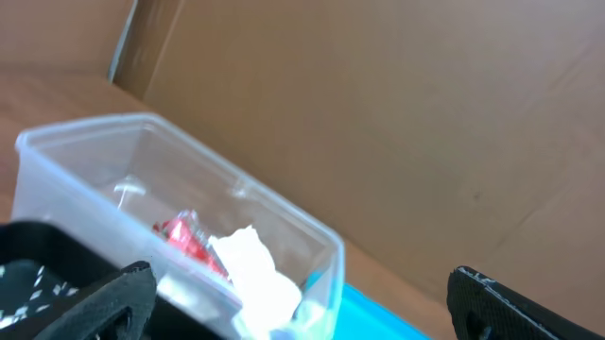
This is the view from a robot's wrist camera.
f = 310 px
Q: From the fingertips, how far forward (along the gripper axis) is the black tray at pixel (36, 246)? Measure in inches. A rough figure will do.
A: 5 inches
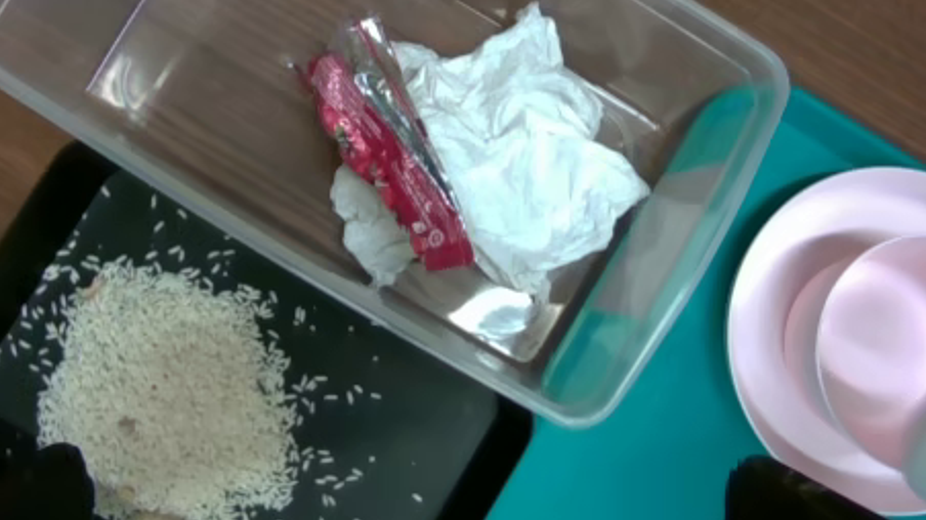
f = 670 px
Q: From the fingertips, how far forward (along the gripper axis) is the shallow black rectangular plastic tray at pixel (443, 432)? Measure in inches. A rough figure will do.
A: 8 inches
